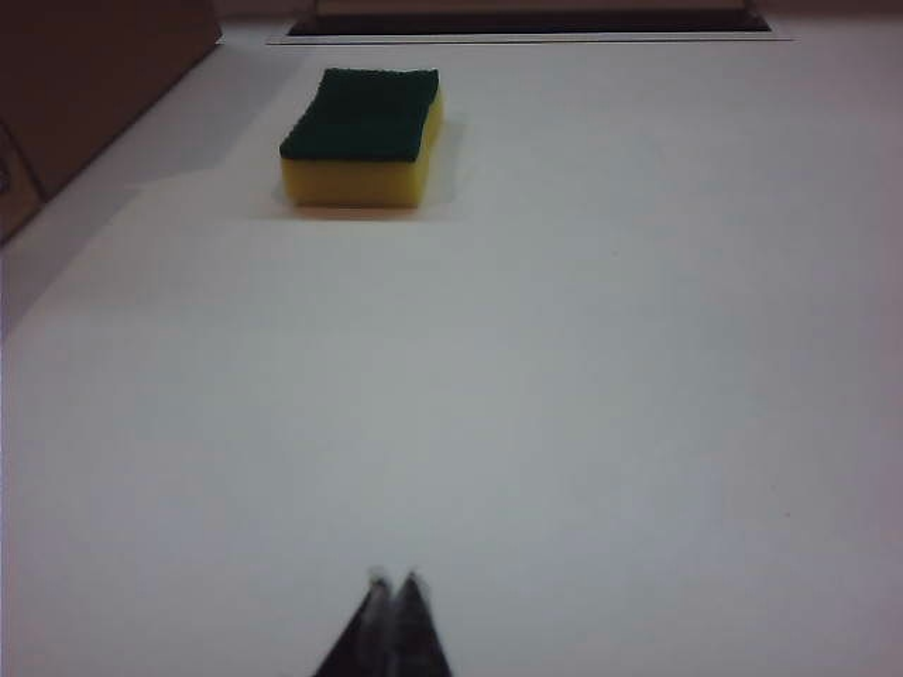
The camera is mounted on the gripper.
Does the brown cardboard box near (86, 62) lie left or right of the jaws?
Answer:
Left
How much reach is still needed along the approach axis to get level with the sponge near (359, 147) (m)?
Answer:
~0.259 metres
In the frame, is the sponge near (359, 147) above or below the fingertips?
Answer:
Above
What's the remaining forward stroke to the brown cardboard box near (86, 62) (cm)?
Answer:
~32.8 centimetres
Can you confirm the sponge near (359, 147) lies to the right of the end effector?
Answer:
No
